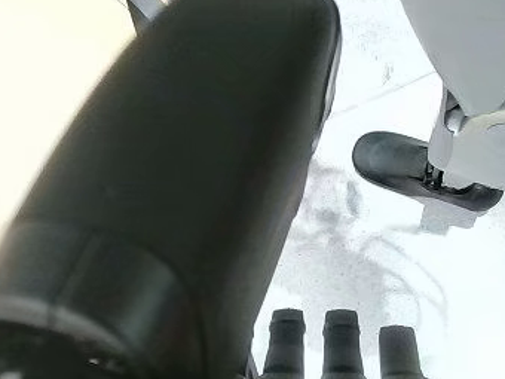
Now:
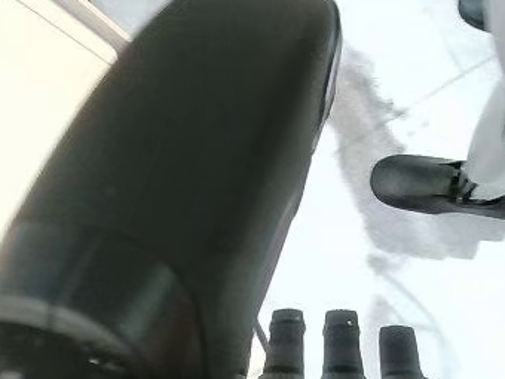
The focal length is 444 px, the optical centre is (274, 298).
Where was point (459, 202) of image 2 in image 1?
[431, 187]
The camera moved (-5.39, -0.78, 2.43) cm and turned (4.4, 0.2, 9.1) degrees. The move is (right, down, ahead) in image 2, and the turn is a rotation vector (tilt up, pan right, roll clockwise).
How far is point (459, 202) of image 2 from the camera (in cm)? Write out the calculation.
Match in image 1: (431, 187)
Lens distortion: small
With the camera's turn undone = (431, 187) rotated by (-4.4, -0.2, -9.1) degrees = (410, 200)
Disparity in x = 410 − 459 = -49 px
Pixels from centre = 410 − 274 = 136 px
Depth = (focal length × move right − pixels from centre × move ahead) ÷ disparity = (444 × (-5.39) − 136 × 2.43) ÷ (-49) = (-2393.16 − 330.48) ÷ (-49) = -2723.64 ÷ (-49) = 55.6 cm
